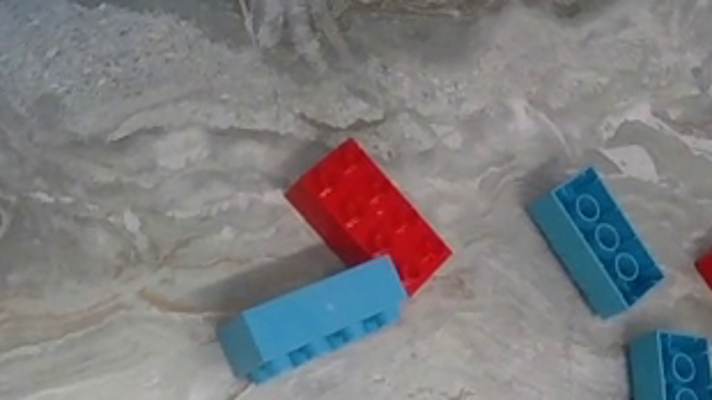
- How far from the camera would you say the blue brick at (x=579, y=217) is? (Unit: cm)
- 40.8 cm
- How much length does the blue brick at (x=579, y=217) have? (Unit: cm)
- 6.3 cm
